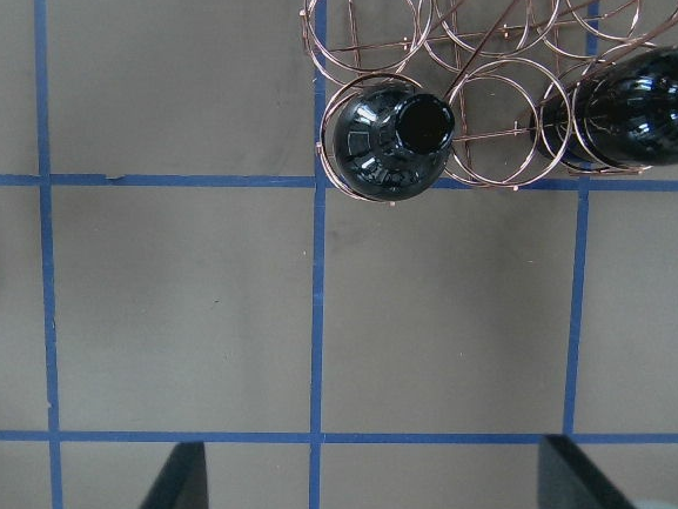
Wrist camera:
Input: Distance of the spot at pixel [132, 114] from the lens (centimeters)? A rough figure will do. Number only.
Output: 47
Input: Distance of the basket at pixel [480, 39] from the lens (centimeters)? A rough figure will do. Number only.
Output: 47
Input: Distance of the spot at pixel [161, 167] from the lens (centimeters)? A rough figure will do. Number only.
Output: 48
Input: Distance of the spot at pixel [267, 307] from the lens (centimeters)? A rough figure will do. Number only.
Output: 50
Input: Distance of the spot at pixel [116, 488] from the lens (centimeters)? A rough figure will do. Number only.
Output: 52
